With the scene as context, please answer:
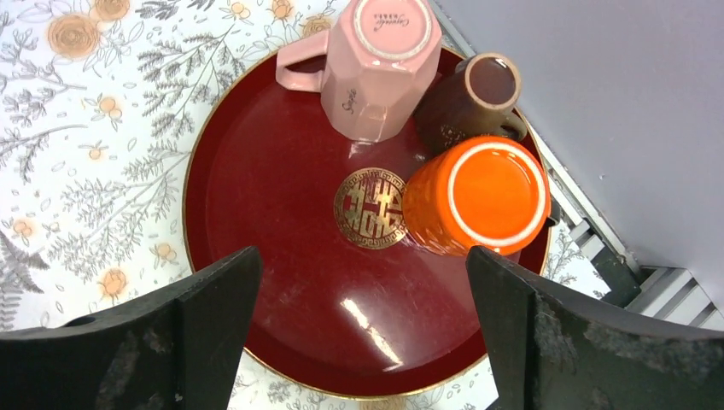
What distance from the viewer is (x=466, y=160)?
0.804 feet

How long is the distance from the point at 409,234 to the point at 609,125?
0.212m

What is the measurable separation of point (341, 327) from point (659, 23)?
1.070 feet

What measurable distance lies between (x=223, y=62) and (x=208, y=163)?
0.093 meters

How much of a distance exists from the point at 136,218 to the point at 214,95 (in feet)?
0.399

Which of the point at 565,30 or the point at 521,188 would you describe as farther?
the point at 565,30

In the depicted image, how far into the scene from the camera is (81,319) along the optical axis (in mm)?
78

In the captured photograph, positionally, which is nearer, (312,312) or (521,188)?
(521,188)

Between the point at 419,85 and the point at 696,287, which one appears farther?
the point at 696,287

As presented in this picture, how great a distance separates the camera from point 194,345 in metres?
0.093

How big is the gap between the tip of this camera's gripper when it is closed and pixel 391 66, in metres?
0.126

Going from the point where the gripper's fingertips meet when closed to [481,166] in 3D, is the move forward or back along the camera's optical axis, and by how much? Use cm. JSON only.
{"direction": "forward", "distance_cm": 9.8}

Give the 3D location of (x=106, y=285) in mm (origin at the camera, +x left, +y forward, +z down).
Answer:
(207, 292, 61)

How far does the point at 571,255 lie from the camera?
0.345 meters

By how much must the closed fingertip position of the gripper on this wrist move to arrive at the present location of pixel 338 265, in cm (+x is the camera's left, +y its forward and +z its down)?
(2.2, 16.4, 2.9)

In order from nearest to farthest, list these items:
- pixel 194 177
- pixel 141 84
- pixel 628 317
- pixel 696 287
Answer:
1. pixel 628 317
2. pixel 194 177
3. pixel 141 84
4. pixel 696 287

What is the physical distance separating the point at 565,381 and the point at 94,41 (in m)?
0.399

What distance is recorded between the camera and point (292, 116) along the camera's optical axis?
32.1 cm

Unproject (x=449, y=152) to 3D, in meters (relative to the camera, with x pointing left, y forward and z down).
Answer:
(-0.057, 0.251, -0.039)

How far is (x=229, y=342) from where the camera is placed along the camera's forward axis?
0.380ft

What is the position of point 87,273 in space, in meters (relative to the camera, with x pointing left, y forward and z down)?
(0.222, 0.291, 0.051)

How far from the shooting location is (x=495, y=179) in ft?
0.818

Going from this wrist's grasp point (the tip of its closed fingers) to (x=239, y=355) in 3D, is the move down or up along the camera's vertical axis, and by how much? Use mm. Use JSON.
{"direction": "down", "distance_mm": 32}

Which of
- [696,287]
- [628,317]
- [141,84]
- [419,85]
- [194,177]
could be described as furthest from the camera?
[696,287]

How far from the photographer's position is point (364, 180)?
32.3cm

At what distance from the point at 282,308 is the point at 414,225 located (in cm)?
12.8

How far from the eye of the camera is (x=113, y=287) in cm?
29.2
